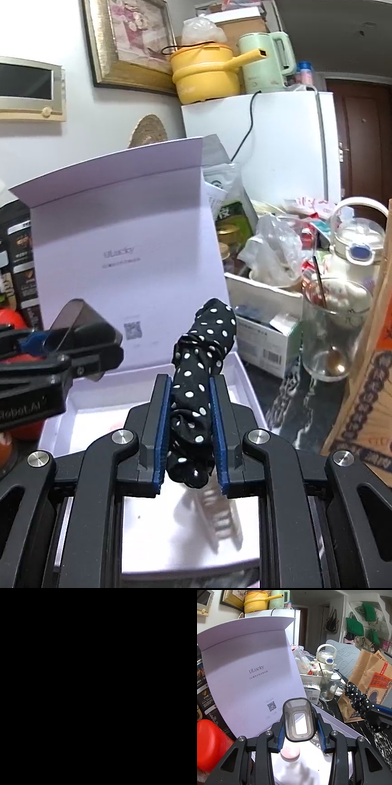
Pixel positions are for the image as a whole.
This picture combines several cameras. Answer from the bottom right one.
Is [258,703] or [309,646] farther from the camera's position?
[309,646]

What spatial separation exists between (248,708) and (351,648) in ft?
2.431

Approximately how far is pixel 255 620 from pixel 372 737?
47.5cm

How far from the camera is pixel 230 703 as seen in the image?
0.482 feet

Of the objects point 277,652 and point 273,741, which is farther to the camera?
point 277,652

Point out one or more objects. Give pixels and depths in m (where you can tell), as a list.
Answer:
- pink-capped white bottle (290,753): 0.178 m
- clear smoky plastic cup (299,719)
- white kettle-shaped bottle (325,660): 0.364 m

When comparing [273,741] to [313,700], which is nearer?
[273,741]

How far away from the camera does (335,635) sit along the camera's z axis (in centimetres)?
167.8

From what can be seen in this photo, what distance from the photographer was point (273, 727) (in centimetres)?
8.7

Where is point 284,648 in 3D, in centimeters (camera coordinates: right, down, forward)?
(-2.7, -10.3, 22.6)

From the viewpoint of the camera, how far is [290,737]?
3.34 inches

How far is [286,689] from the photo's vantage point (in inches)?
9.13

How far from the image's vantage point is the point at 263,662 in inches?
7.61

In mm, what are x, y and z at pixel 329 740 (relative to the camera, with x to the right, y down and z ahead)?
(31, 47, 68)

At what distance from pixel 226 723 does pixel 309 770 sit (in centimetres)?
21.8

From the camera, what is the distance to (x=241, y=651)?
159 millimetres

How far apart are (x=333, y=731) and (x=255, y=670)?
0.179 metres

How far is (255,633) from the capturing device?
0.175 m
